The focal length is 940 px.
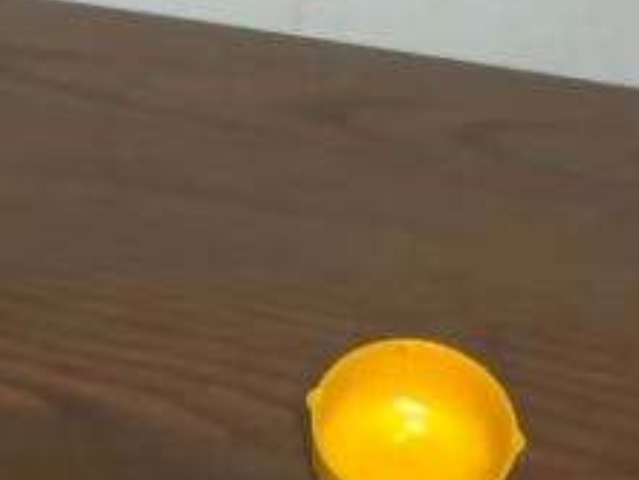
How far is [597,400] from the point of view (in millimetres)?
352

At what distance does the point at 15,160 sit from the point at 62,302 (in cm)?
10.9

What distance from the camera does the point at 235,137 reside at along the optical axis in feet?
1.598

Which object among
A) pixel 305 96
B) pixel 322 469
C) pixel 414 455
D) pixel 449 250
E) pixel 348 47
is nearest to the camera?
pixel 322 469

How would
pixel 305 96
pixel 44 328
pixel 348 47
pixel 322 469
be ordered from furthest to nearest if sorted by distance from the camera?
pixel 348 47
pixel 305 96
pixel 44 328
pixel 322 469

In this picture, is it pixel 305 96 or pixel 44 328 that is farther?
pixel 305 96

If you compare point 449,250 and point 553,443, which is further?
point 449,250

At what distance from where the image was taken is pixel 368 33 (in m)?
0.603

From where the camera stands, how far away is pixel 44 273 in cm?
37.9

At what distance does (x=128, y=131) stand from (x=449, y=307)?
0.195m

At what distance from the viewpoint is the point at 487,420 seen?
307 mm

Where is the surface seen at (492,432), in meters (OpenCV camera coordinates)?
(0.056, 0.062, 0.304)

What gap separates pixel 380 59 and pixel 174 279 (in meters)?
0.259

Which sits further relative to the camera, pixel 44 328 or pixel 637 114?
pixel 637 114

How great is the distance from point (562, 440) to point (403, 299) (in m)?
0.090

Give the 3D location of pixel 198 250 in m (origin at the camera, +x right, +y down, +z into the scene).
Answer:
(-0.051, 0.004, 0.403)

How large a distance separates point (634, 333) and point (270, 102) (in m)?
0.238

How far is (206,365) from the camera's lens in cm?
34.6

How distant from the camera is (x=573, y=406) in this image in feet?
1.146

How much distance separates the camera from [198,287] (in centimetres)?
38.2

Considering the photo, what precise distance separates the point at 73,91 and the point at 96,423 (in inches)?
9.68

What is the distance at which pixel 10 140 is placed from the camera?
0.460m

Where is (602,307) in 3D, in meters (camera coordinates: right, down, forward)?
(0.122, 0.029, 0.400)
